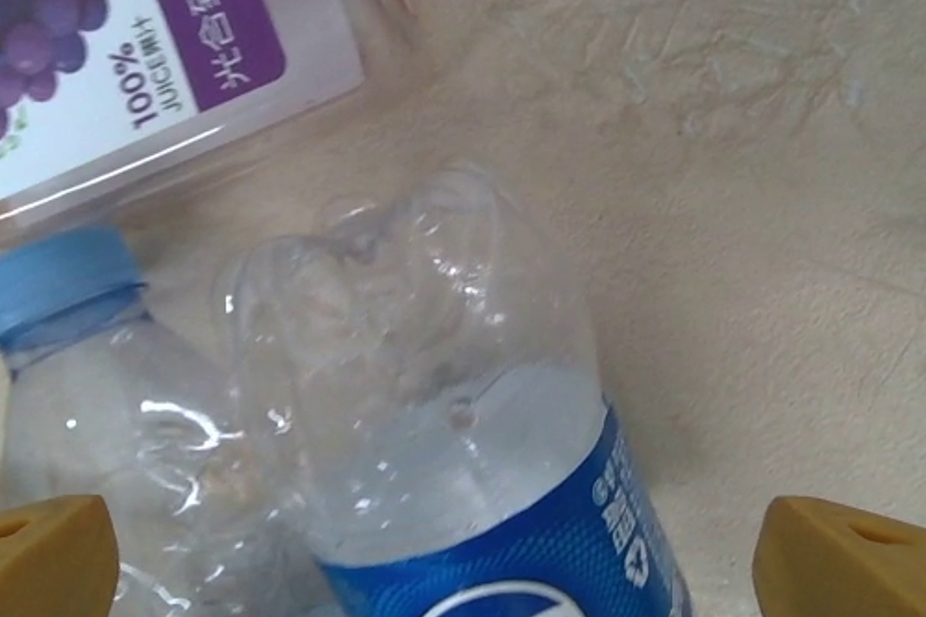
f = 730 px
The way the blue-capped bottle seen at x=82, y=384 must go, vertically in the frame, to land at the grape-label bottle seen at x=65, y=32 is up.
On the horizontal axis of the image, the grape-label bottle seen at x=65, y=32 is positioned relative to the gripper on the left.
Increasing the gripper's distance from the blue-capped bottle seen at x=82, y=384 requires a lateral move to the right.
